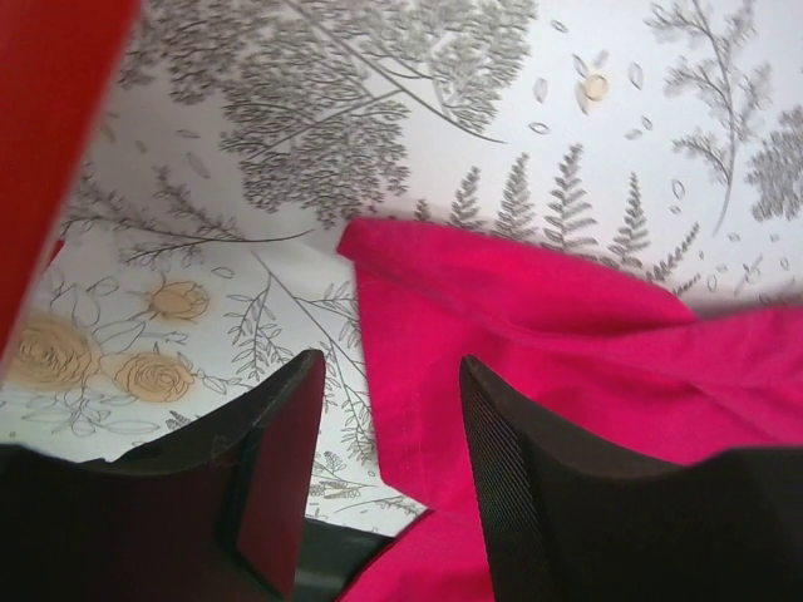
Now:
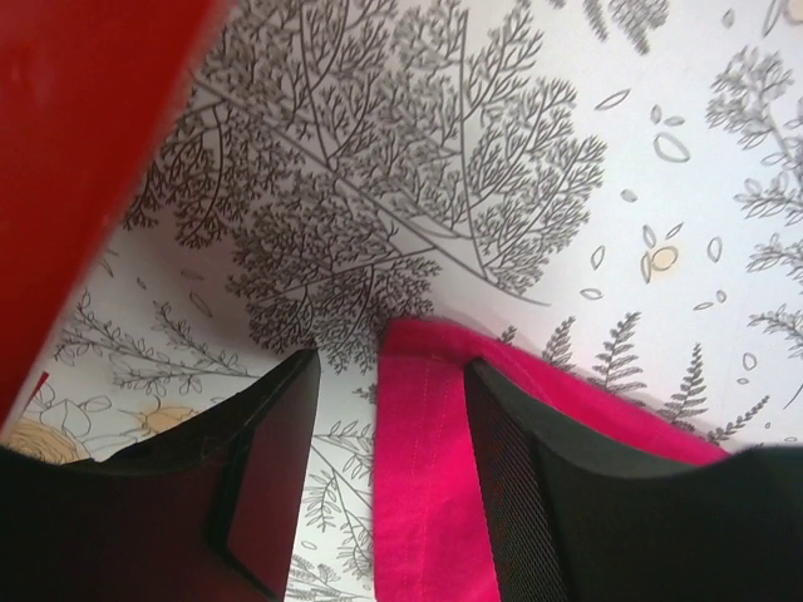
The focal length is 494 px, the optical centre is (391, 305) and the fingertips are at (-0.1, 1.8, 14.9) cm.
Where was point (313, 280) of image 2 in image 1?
[297, 131]
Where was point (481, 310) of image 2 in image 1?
[447, 152]
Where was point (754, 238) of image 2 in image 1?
[666, 62]
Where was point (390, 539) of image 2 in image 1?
[388, 414]
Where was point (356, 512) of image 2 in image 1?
[355, 386]
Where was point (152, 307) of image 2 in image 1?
[152, 173]
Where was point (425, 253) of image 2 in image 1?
[394, 96]
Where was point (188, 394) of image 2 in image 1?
[191, 266]
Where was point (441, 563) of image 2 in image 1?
[435, 428]
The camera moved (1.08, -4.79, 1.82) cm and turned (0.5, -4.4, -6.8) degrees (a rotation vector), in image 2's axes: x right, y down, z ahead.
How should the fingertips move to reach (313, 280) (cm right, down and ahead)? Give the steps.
In image 1: (297, 131)
Lens distortion: small
Without the rotation = (297, 131) rotated by (-0.5, 4.4, 6.8) degrees = (357, 130)
Parallax in y = 130 − 280 = -150 px
Pixels from centre = 130 − 305 = -175 px
Depth = (focal length × move down − pixels from centre × move ahead) ÷ parallax = (494 × (-4.79) − (-175) × 1.82) ÷ (-150) = (-2366.26 − (-318.5)) ÷ (-150) = -2047.76 ÷ (-150) = 13.7 cm
Right of the camera = (x − centre x) × depth ÷ focal length = (313 − 391) × 13.7 ÷ 494 = -2.2 cm
Down from the camera = (y − centre y) × depth ÷ focal length = (280 − 305) × 13.7 ÷ 494 = -0.7 cm
From the fingertips = (right, down, depth) − fingertips = (-2.2, -0.7, 13.7) − (-0.1, 1.8, 14.9) = (-2.1, -2.5, -1.2) cm
Would the fingertips close on that exact spot? no
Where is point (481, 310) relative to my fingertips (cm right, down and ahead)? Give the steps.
In image 1: (447, 152)
Lens distortion: small
Without the rotation = (447, 152) rotated by (-0.5, 4.4, 6.8) degrees = (503, 165)
Parallax in y = 165 − 310 = -145 px
Pixels from centre = 165 − 305 = -140 px
Depth = (focal length × move down − pixels from centre × move ahead) ÷ parallax = (494 × (-4.79) − (-140) × 1.82) ÷ (-145) = (-2366.26 − (-254.8)) ÷ (-145) = -2111.46 ÷ (-145) = 14.6 cm
Right of the camera = (x − centre x) × depth ÷ focal length = (481 − 391) × 14.6 ÷ 494 = 2.7 cm
Down from the camera = (y − centre y) × depth ÷ focal length = (310 − 305) × 14.6 ÷ 494 = 0.1 cm
From the fingertips = (right, down, depth) − fingertips = (2.7, 0.1, 14.6) − (-0.1, 1.8, 14.9) = (2.8, -1.7, -0.3) cm
Would the fingertips close on that exact spot? maybe
